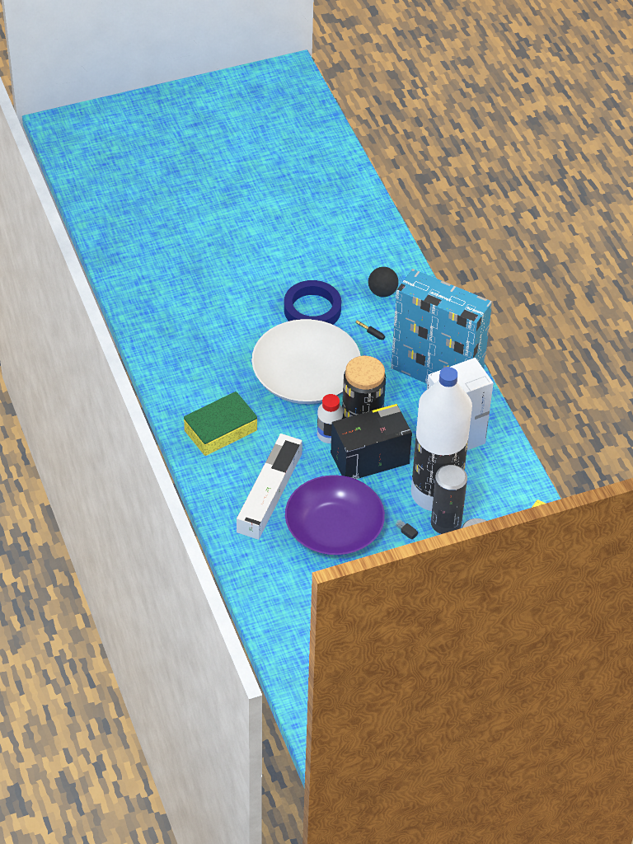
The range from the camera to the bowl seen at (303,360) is 3.89 metres.
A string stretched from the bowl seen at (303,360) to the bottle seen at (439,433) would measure 0.45 metres.
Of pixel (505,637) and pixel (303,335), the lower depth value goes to pixel (505,637).
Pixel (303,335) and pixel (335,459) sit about 0.28 metres from each other.
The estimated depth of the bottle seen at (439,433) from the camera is 3.53 metres.
